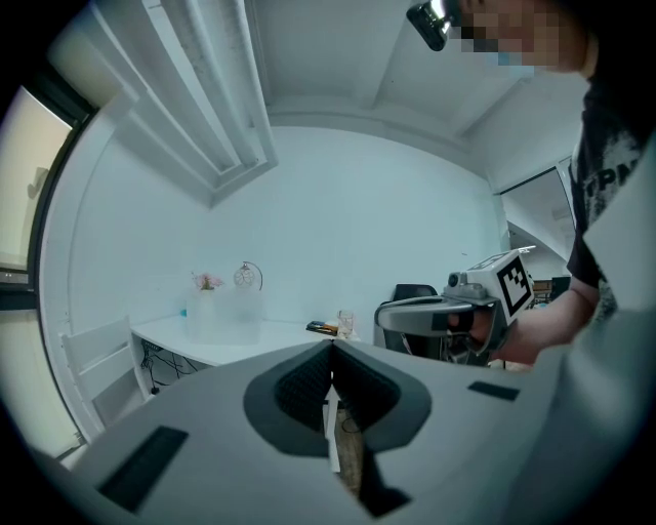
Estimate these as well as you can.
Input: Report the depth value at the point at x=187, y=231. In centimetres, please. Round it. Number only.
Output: 84
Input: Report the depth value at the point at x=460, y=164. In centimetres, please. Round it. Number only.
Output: 134
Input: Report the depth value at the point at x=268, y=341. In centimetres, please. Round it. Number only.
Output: 70
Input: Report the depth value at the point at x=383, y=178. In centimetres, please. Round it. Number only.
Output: 119
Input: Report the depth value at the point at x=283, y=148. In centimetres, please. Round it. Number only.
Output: 115
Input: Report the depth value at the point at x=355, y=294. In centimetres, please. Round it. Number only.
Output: 109
